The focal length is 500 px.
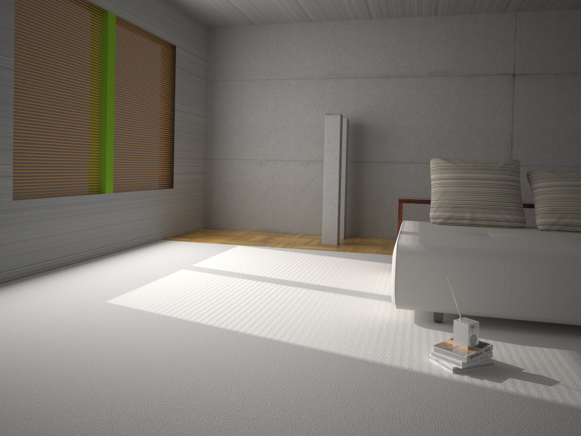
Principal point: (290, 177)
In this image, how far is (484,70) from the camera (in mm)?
6847

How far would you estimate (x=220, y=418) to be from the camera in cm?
198

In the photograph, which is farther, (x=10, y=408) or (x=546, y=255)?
(x=546, y=255)

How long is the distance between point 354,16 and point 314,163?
2175 millimetres

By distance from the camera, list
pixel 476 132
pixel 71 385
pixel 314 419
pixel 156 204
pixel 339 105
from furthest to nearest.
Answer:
pixel 339 105
pixel 476 132
pixel 156 204
pixel 71 385
pixel 314 419

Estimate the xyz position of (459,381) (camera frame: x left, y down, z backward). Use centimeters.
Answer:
(-80, 97, -238)

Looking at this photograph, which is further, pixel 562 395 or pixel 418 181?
pixel 418 181

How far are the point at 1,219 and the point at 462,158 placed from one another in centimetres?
556

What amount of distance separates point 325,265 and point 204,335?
2331mm

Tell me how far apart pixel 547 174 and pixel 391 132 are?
9.57 feet

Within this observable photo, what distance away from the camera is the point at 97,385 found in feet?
7.38

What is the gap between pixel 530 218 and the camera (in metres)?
6.73

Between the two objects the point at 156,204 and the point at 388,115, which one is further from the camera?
the point at 388,115

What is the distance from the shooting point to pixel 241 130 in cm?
773

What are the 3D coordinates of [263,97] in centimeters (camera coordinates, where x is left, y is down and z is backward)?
(41, -122, -763)

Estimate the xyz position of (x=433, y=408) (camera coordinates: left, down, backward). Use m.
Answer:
(-0.60, 0.97, -2.11)

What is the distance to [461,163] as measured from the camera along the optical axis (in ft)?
15.1

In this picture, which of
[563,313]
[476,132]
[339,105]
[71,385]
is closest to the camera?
[71,385]

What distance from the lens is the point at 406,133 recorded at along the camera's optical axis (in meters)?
7.11

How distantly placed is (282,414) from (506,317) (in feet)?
5.75

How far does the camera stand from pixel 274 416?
2.01 metres

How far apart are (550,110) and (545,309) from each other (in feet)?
14.5

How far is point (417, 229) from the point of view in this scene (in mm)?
4027
